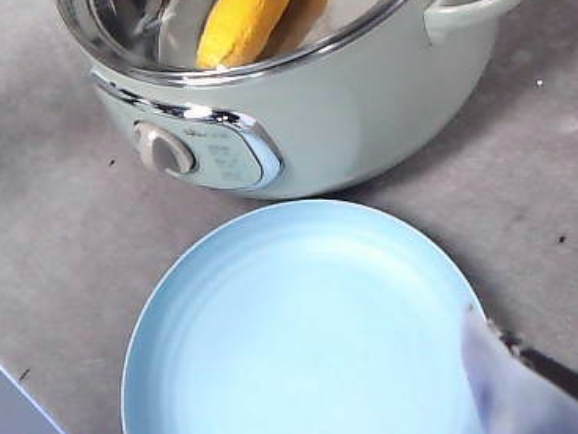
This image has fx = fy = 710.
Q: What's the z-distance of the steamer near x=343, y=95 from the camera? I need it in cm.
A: Approx. 35.0 centimeters
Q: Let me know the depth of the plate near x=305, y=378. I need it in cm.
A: Approx. 39.3 centimeters
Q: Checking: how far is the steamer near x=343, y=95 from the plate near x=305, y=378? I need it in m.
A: Approx. 0.155 meters
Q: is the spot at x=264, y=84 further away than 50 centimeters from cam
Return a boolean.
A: False
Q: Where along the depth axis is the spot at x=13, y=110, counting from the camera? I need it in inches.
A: Approx. 22.2 inches
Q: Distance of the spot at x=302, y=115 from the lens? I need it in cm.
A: Approx. 35.5 centimeters
